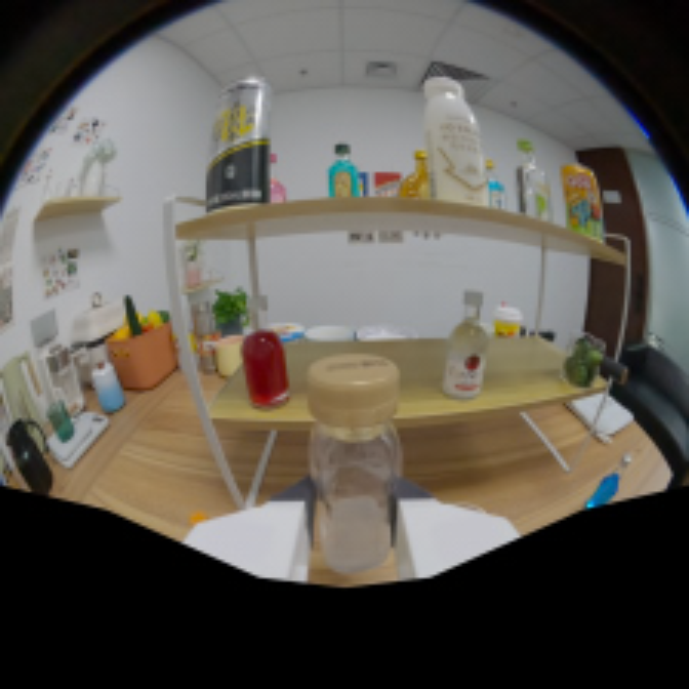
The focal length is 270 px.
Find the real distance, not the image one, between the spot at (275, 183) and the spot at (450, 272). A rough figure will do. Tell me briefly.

About 197 centimetres.

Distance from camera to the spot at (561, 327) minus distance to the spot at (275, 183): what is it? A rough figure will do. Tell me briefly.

185 centimetres behind.

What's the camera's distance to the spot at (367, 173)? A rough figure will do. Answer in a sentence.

The spot at (367, 173) sits about 171 centimetres away.

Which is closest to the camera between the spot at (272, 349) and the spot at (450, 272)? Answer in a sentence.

The spot at (272, 349) is closer.

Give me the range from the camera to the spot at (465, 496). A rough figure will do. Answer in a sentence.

I'd estimate 29 centimetres.

